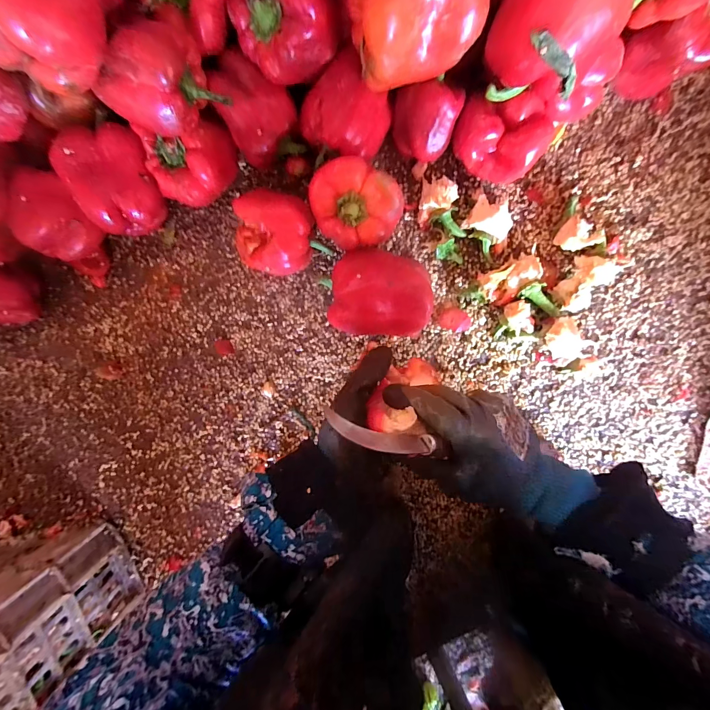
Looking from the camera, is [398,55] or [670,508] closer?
[398,55]

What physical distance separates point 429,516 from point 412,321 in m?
0.28

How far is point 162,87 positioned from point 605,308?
536 mm

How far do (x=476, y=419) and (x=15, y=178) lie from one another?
0.54 metres

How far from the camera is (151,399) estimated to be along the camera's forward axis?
0.50 meters

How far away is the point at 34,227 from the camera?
0.40m

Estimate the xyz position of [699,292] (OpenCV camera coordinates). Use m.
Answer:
(0.430, -0.078, 0.438)

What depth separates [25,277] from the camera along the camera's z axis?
45.9 centimetres

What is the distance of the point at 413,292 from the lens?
1.185 ft

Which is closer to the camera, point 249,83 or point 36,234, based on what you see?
point 249,83

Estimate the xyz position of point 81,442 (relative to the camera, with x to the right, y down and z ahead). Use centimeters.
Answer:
(-40.0, 12.8, 51.4)

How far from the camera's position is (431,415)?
274 millimetres

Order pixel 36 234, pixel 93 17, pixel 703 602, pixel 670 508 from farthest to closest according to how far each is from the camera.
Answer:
1. pixel 670 508
2. pixel 36 234
3. pixel 93 17
4. pixel 703 602

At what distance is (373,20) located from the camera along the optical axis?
0.28 metres

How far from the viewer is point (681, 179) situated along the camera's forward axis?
0.42m

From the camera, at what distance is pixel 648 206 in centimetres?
42.8

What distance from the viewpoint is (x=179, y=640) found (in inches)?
9.69

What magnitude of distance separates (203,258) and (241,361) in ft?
0.47

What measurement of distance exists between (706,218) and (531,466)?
41.1cm

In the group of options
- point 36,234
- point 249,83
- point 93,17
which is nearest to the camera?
point 93,17

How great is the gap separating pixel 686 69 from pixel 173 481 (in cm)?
77.1

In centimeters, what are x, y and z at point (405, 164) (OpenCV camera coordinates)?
(6.1, -23.0, 42.4)
